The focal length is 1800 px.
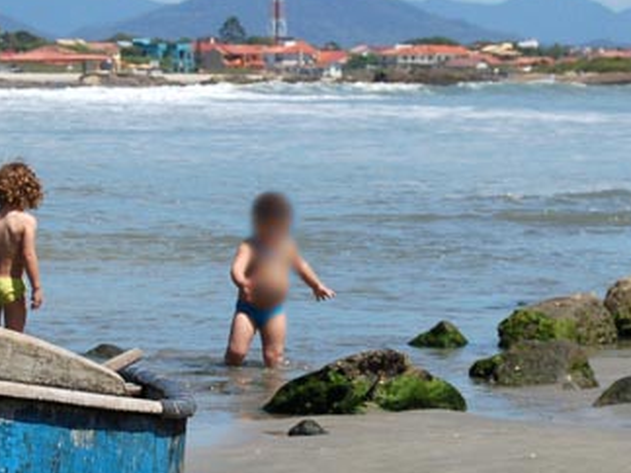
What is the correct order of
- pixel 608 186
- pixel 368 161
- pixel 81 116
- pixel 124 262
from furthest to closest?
pixel 81 116, pixel 368 161, pixel 608 186, pixel 124 262

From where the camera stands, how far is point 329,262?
774 inches

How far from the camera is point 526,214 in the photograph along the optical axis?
26.4 metres

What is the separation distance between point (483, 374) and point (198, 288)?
5717 mm

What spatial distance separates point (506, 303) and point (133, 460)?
35.6ft

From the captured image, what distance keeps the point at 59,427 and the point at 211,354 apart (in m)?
7.28

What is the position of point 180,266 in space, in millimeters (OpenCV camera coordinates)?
(-1435, 322, 19085)

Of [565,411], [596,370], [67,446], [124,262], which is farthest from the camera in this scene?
[124,262]

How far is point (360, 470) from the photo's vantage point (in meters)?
8.19

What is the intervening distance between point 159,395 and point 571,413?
438 cm

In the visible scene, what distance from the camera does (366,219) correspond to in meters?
25.0

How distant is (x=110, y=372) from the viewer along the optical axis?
6.42 meters

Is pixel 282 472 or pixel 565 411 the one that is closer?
pixel 282 472

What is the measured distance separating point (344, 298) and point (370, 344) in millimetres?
2908

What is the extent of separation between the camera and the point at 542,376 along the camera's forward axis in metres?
11.8

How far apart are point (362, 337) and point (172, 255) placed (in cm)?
638

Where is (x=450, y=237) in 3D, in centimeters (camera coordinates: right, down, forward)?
(171, 1, 2283)

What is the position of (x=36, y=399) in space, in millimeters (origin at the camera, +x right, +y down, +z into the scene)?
(-868, 507, 5565)

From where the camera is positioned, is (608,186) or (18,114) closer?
(608,186)

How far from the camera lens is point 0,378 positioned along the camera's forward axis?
19.8ft

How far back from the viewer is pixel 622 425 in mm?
9889

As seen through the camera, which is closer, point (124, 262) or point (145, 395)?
point (145, 395)

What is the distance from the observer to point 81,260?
19556 mm
